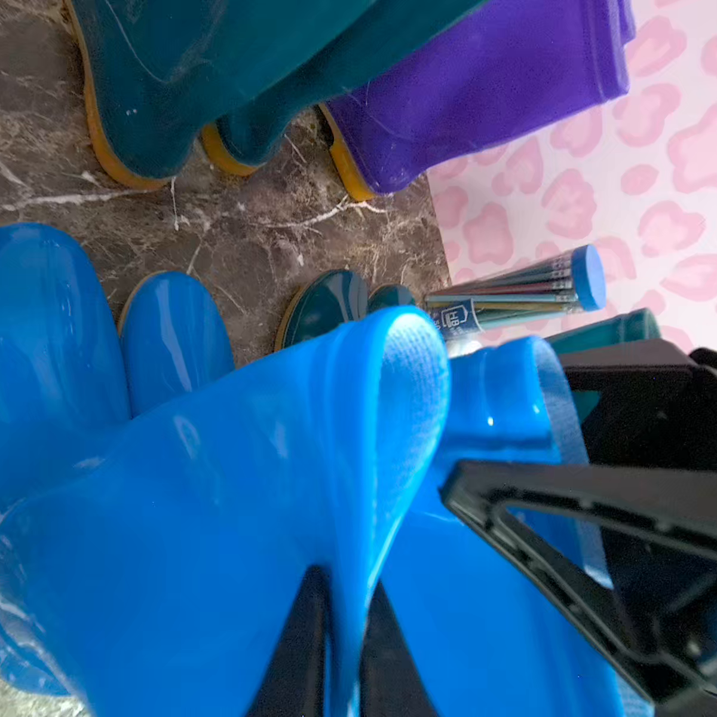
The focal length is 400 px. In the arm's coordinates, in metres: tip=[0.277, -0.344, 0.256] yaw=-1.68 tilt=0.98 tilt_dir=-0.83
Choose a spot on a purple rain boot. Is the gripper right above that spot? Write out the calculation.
Purple rain boot: pixel (526, 63)
Spot straight below the gripper: (81, 499)
Offset right in the picture ≈ 0.232 m
Offset up in the picture ≈ 0.319 m
Picture right, in the arm's axes = (cos(yaw), sin(yaw)) = (cos(-1.68), sin(-1.68)) = (-0.109, -0.994)
Picture up, in the arm's axes = (-sin(yaw), cos(yaw)) = (0.994, -0.109)
Move = offset right × picture right + offset up × picture up = 0.232 × (-0.109, -0.994) + 0.319 × (0.994, -0.109) = (0.292, -0.265) m
Goal = tip + move = (0.277, -0.344) + (0.292, -0.265) = (0.569, -0.609) m
Distance to move = √(0.292² + (-0.265)²) = 0.394 m
Lined up (within 0.02 m)? 0.394 ≥ 0.02, so no
